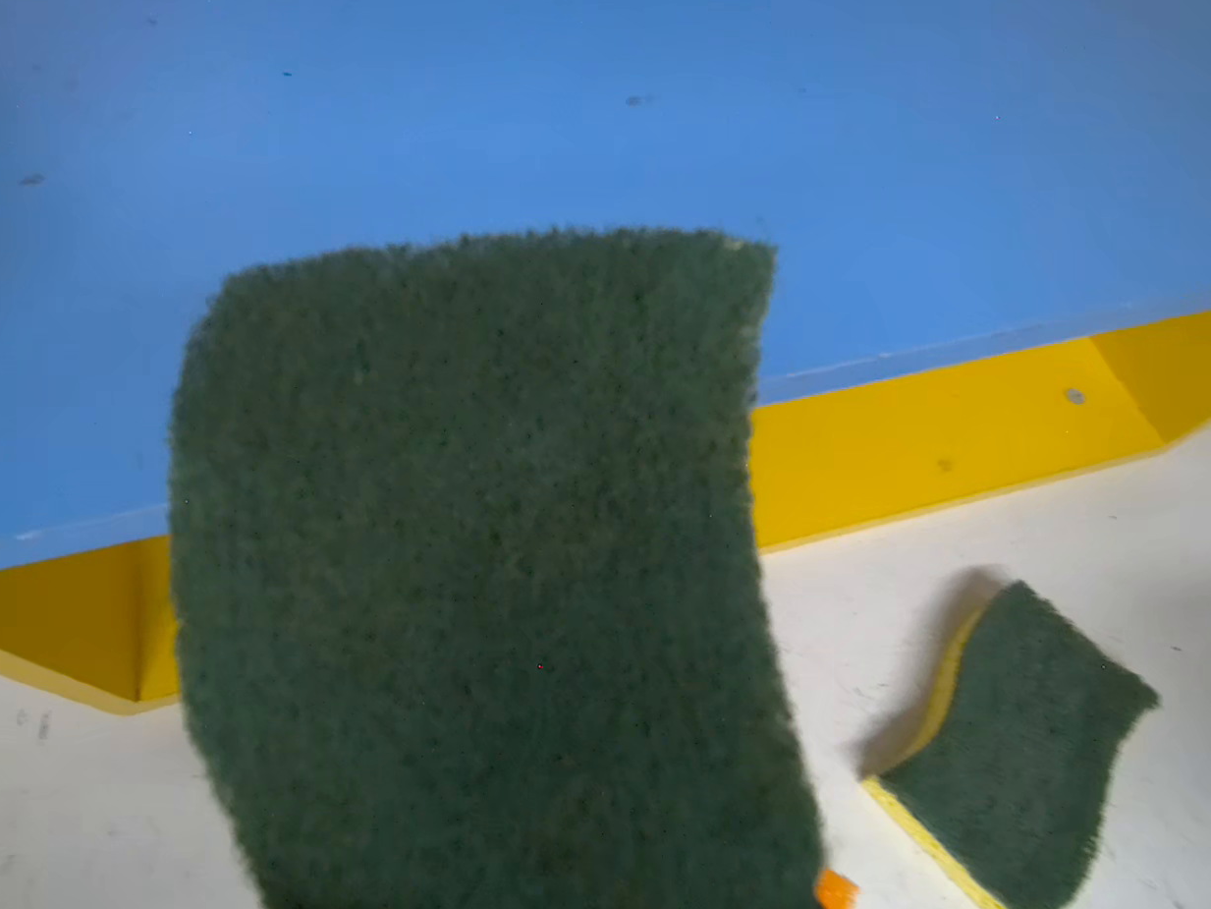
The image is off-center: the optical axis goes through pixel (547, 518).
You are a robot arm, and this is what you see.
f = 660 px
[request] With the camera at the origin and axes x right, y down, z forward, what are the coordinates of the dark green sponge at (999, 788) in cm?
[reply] 17.2, 9.9, 25.2
